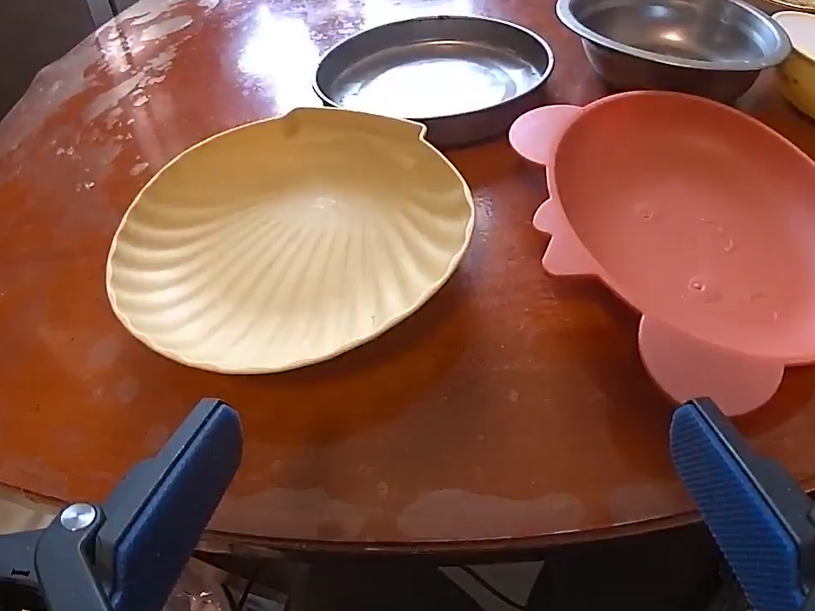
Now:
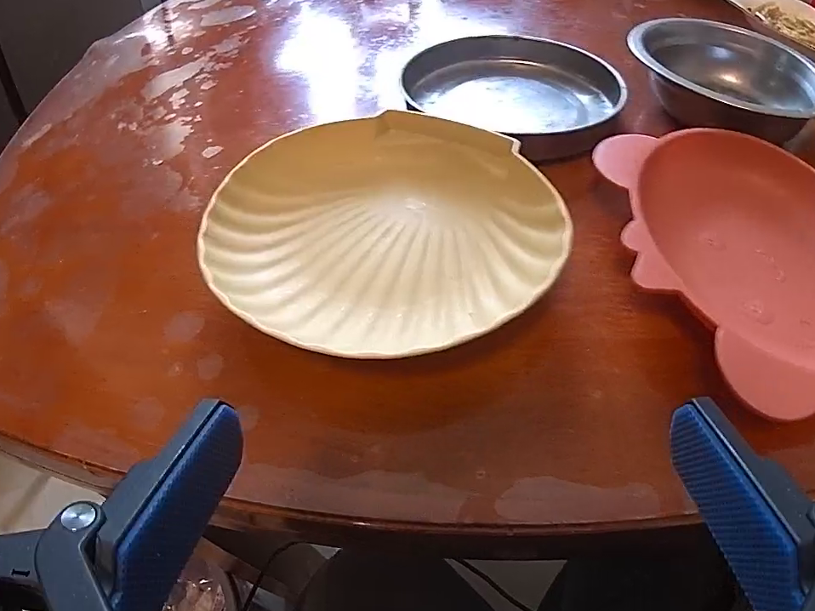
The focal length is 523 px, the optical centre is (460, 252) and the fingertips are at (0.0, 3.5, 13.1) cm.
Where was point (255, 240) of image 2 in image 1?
[163, 257]
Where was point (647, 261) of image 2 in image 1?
[560, 244]
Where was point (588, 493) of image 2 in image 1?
[500, 506]
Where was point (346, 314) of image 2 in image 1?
[248, 326]
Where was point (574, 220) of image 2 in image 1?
[490, 205]
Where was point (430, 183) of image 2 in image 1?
[341, 179]
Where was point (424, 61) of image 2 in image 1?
[346, 53]
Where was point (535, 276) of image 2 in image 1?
[437, 271]
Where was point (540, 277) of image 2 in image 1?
[440, 271]
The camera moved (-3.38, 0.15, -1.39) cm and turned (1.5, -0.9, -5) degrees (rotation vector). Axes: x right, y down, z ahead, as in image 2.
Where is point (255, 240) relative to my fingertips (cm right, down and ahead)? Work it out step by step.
In image 1: (163, 257)
Lens distortion: too large to triangulate
Estimated depth ≈ 21.2 cm
Right of the camera ≈ -8.8 cm
Down from the camera ≈ -0.5 cm
Offset = (right, down, depth) - fingertips = (-8.8, -0.5, 21.2) - (0.0, 3.5, 13.1) = (-8.8, -4.0, 8.1) cm
If I closed now, would that point be between the fingertips? no
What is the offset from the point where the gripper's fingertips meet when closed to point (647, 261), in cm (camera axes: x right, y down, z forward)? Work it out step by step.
In image 1: (560, 244)
Lens distortion: too large to triangulate
Estimated depth ≈ 18.5 cm
Right of the camera ≈ 6.9 cm
Down from the camera ≈ 0.3 cm
Offset = (right, down, depth) - fingertips = (6.9, 0.3, 18.5) - (0.0, 3.5, 13.1) = (6.9, -3.2, 5.4) cm
If I closed now, would that point be between the fingertips? no
